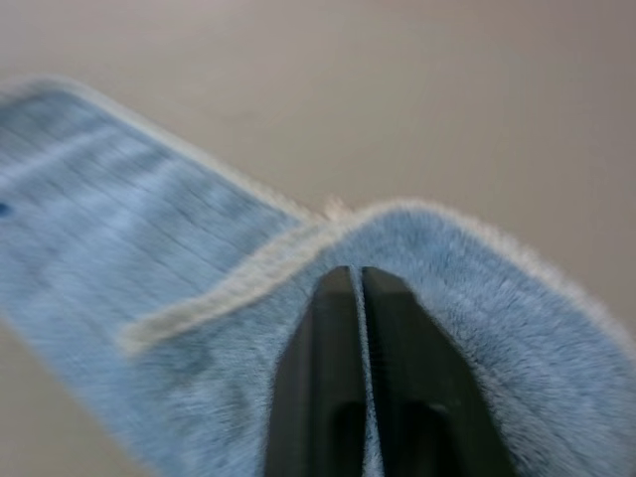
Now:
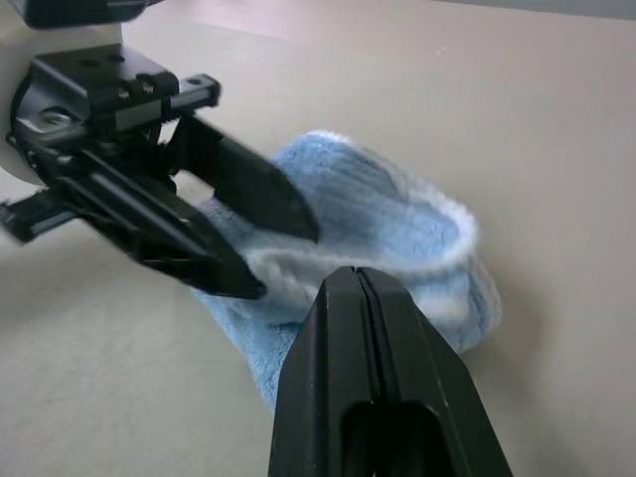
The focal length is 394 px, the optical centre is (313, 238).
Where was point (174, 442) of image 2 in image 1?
out of view
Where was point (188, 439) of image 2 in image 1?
out of view
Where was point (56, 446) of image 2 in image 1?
out of view
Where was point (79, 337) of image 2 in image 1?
out of view
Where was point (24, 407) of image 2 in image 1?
out of view
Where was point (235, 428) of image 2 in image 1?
out of view
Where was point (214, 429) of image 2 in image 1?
out of view
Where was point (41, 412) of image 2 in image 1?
out of view
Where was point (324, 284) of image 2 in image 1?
on the gripper
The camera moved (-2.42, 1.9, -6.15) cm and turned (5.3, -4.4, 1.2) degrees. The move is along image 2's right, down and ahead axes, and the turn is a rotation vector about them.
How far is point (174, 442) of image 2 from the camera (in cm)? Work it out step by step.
In image 1: out of view, so can't triangulate
Estimated depth ≈ 16.6 cm
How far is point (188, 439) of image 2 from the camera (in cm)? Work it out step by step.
In image 1: out of view, so can't triangulate
Estimated depth ≈ 16.5 cm
